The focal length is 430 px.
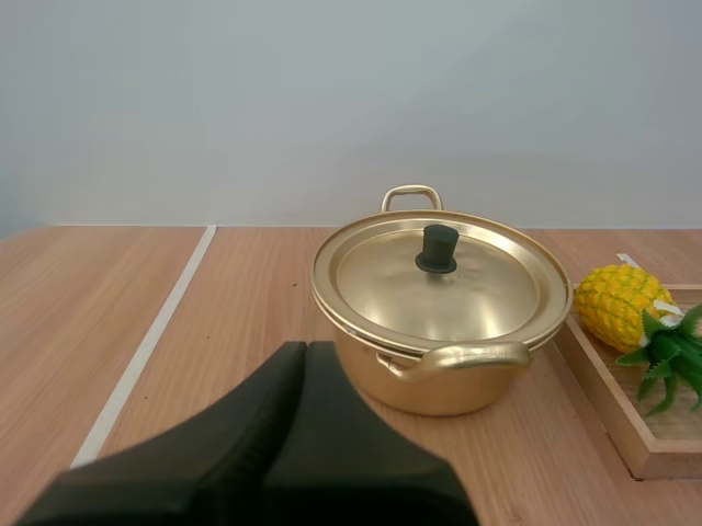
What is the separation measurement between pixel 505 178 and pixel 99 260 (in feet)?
1.44

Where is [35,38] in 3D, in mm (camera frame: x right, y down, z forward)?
(-294, -203, 385)

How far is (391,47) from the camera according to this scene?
1.309 feet

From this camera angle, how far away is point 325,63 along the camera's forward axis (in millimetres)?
404

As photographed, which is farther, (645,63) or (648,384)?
(645,63)

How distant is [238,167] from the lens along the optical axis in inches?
18.06

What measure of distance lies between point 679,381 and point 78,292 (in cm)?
47.2

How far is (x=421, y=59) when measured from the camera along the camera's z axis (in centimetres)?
40.5

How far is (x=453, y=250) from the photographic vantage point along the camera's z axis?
280 millimetres

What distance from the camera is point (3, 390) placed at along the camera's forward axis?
28.5cm

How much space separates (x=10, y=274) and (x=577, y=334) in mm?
504

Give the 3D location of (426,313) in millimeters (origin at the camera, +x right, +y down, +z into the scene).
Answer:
(39, 30, 250)

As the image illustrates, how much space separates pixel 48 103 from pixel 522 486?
1.703 ft

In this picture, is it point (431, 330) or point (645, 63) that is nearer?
point (431, 330)

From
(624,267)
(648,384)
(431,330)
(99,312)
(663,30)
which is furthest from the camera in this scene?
(663,30)

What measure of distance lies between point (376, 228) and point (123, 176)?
0.30 meters

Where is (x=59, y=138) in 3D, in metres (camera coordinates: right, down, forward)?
(-0.309, -0.128, 0.436)

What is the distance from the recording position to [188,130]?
1.429 ft

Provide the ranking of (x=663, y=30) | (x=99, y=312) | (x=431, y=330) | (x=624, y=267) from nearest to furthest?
(x=431, y=330) → (x=624, y=267) → (x=99, y=312) → (x=663, y=30)

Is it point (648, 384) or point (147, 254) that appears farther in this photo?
point (147, 254)

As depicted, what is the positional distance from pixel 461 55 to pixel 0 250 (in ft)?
1.67

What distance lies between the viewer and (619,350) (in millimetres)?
298

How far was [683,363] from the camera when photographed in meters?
0.26
